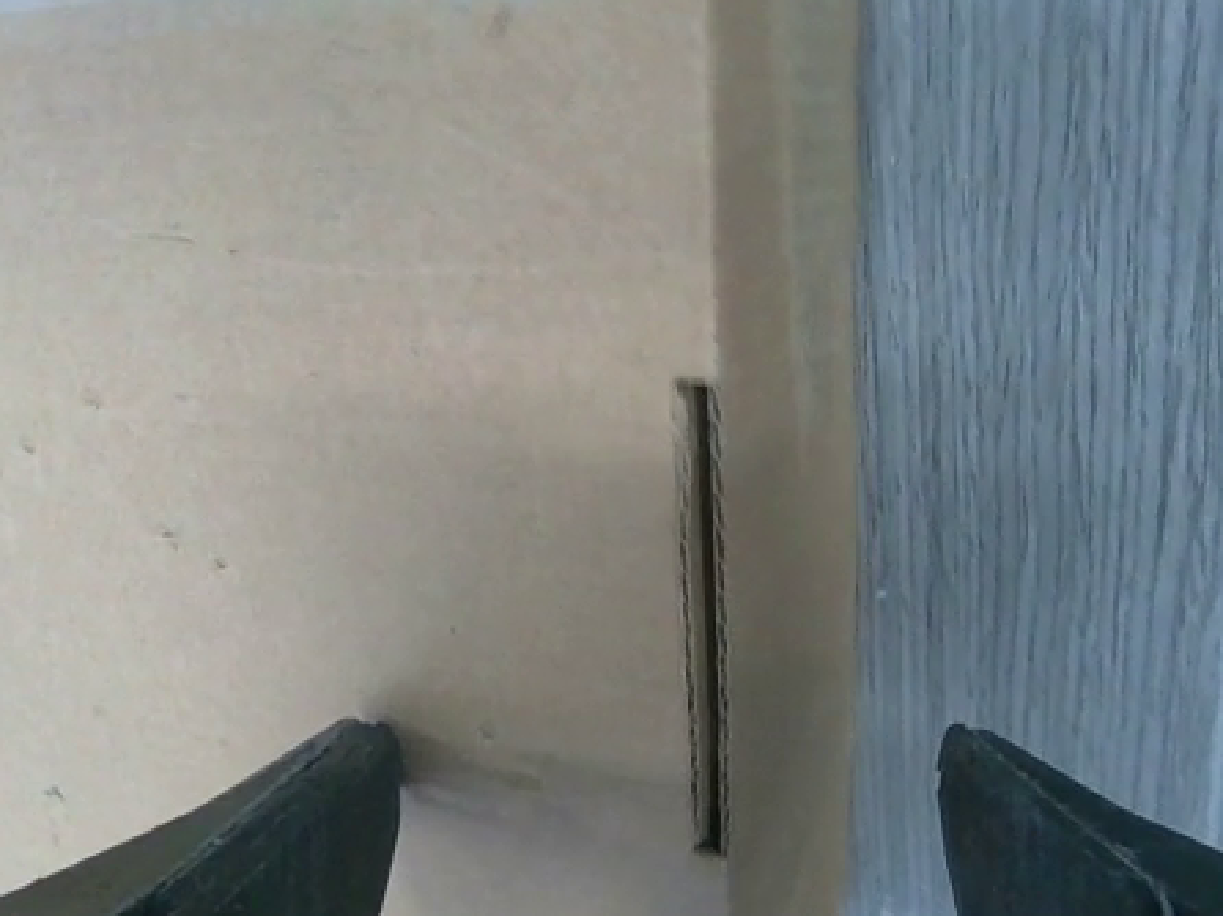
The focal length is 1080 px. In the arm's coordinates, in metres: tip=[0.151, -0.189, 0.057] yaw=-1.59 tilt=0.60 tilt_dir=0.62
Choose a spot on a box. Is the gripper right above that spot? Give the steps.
Box: at (327, 333)
Where the gripper would land: (669, 743)
Offset right in the picture ~ -0.035 m
Offset up in the picture ~ 0.056 m
Picture right, in the arm's axes = (cos(yaw), sin(yaw)) = (cos(-1.59), sin(-1.59)) = (-0.019, -1.000)
Picture up, in the arm's axes = (-sin(yaw), cos(yaw)) = (1.000, -0.019)
Move = offset right * picture right + offset up * picture up = -0.035 * (-0.019, -1.000) + 0.056 * (1.000, -0.019) = (0.057, 0.034) m
Target = tip + move = (0.151, -0.189) + (0.057, 0.034) = (0.208, -0.155) m
Distance to move = sqrt(0.057**2 + 0.034**2) = 0.066 m
Lined up (within 0.02 m)? 0.066 >= 0.02, so no
